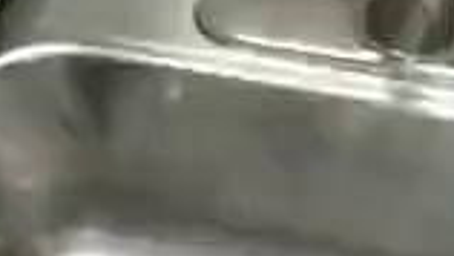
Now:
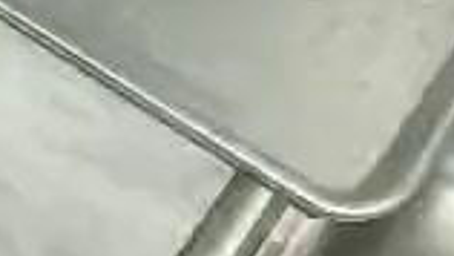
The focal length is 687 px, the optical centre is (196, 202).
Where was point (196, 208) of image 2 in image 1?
out of view
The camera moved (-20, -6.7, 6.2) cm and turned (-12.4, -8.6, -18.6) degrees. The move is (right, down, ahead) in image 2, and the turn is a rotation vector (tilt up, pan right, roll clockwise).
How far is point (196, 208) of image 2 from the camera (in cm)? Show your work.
Match in image 1: out of view, so can't triangulate
Depth by eye ≈ 29.9 cm
